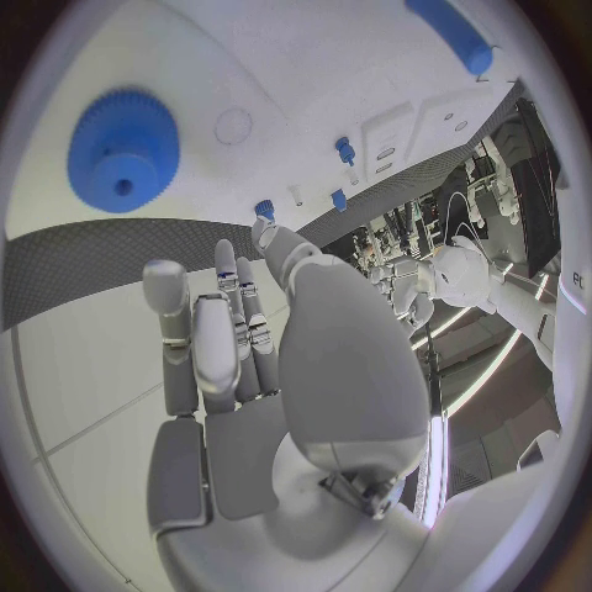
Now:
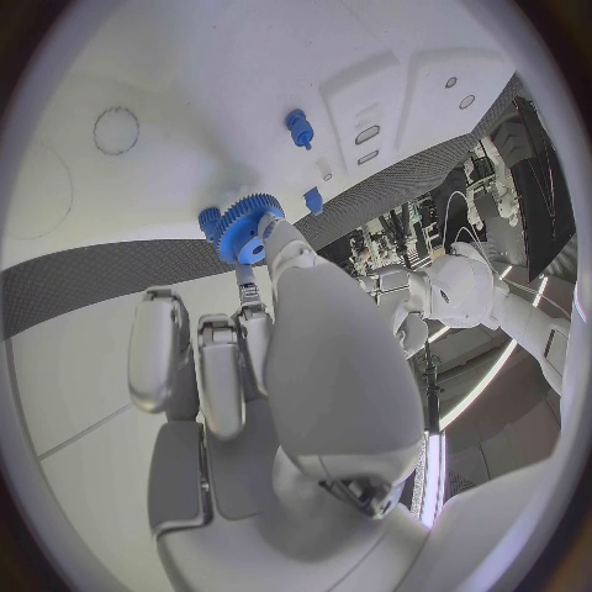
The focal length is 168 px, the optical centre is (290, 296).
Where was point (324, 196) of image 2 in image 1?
[347, 195]
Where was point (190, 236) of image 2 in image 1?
[239, 223]
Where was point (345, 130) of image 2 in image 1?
[372, 151]
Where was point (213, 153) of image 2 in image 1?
[285, 159]
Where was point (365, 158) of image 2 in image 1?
[382, 168]
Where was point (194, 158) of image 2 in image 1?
[271, 161]
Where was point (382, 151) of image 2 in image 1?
[395, 163]
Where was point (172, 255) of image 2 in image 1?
[216, 240]
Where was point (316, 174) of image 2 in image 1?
[345, 180]
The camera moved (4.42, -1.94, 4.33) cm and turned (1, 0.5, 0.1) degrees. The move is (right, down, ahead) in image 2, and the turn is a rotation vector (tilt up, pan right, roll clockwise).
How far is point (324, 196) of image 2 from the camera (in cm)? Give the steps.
Match in image 1: (347, 195)
Lens distortion: too large to triangulate
Depth by eye ≈ 22.5 cm
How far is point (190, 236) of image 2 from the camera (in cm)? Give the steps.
Match in image 1: (239, 223)
Lens distortion: too large to triangulate
Depth by eye ≈ 16.5 cm
